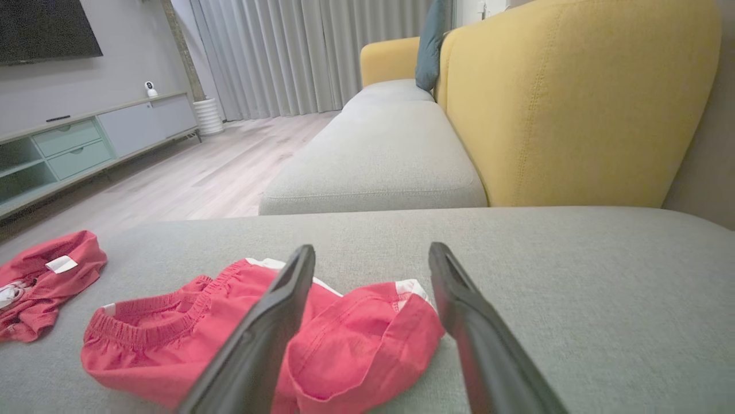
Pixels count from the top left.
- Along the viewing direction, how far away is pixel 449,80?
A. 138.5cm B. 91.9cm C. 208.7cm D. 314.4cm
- A. 138.5cm
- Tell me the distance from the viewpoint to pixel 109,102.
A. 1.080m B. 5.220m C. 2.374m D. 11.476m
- C. 2.374m
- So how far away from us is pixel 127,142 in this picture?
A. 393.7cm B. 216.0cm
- B. 216.0cm
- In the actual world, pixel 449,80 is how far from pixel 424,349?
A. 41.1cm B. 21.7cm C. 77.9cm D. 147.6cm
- D. 147.6cm
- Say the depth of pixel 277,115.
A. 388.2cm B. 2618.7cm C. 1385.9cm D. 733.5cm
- A. 388.2cm
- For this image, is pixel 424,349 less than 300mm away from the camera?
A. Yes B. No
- A. Yes
